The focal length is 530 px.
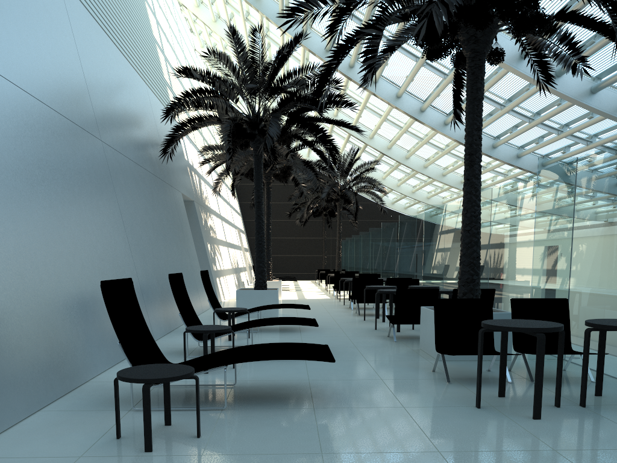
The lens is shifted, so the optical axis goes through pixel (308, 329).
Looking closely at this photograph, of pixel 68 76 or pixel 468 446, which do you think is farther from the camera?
pixel 68 76

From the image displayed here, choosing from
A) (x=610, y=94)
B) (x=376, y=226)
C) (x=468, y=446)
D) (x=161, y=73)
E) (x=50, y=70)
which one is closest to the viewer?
(x=468, y=446)

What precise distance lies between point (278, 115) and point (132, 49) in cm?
407

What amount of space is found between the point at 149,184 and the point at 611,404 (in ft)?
30.6

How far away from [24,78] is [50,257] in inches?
85.3

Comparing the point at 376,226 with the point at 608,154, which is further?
the point at 376,226

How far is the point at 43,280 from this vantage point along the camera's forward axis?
529cm

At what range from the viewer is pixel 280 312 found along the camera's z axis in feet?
45.0

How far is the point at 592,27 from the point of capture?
23.4ft

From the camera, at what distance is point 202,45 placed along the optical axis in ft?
95.1

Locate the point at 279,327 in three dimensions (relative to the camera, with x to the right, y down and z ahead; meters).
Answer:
(-0.59, -0.05, 10.67)

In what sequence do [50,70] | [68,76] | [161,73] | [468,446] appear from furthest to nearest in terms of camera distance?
[161,73] → [68,76] → [50,70] → [468,446]

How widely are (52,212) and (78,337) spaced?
1.44 metres

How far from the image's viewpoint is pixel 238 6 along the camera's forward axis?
19.5m

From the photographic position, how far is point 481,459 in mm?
3520

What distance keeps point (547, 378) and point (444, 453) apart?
2.92 m

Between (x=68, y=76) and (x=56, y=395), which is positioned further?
(x=68, y=76)

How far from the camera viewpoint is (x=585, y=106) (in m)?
12.7

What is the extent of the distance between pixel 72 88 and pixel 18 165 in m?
2.82

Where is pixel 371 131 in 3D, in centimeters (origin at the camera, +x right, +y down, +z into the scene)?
(292, -915, 2433)

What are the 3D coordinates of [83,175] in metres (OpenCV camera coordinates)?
(-3.06, -2.09, 7.13)

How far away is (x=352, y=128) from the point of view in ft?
41.1

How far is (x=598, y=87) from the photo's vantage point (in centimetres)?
1226
